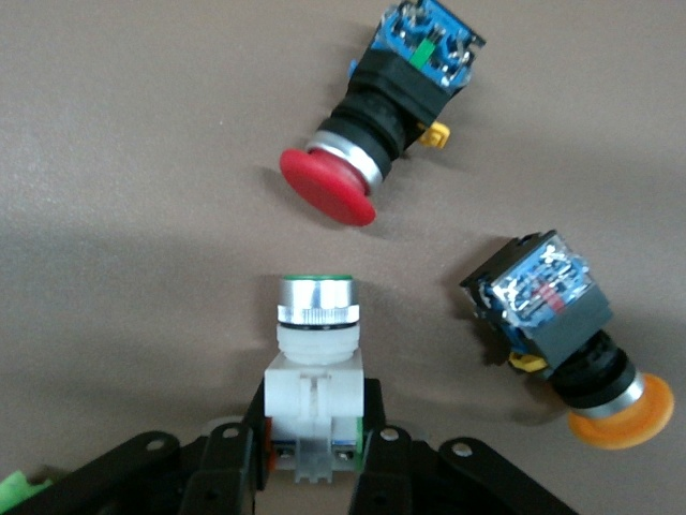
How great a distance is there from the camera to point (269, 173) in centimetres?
16.0

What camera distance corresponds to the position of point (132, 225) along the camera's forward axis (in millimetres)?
152

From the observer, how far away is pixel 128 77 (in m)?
0.152

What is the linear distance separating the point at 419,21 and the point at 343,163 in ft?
0.185

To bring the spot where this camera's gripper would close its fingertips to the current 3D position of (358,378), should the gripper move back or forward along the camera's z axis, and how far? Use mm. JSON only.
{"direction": "back", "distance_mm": 41}

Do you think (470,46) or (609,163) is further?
(609,163)

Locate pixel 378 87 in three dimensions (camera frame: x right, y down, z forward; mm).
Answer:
(11, -57, 136)

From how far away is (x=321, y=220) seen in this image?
0.534ft

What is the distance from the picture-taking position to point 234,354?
0.516 ft

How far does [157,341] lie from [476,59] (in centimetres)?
17.0

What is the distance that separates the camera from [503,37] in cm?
17.4

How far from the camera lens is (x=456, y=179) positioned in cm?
17.1

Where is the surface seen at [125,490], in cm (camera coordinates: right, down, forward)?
(-5.2, 5.3, 9.6)

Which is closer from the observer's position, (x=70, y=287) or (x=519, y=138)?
(x=70, y=287)

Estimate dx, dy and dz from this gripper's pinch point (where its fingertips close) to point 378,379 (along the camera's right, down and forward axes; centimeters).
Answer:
(2.3, -1.5, 0.2)

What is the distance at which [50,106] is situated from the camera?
14.7 centimetres

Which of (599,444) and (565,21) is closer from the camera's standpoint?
(599,444)

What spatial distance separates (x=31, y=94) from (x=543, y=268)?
0.630 ft

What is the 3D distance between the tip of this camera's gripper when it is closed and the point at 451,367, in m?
0.057

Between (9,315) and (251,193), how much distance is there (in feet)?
0.312

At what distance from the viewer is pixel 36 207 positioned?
0.147m

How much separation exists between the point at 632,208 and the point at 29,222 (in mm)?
243

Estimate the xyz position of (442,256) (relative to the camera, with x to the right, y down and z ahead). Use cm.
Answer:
(3.9, -0.2, 17.0)

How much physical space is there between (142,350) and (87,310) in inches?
0.94

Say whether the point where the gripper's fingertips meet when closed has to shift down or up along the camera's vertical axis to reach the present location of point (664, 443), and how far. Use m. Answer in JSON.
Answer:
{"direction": "down", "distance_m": 0.020}
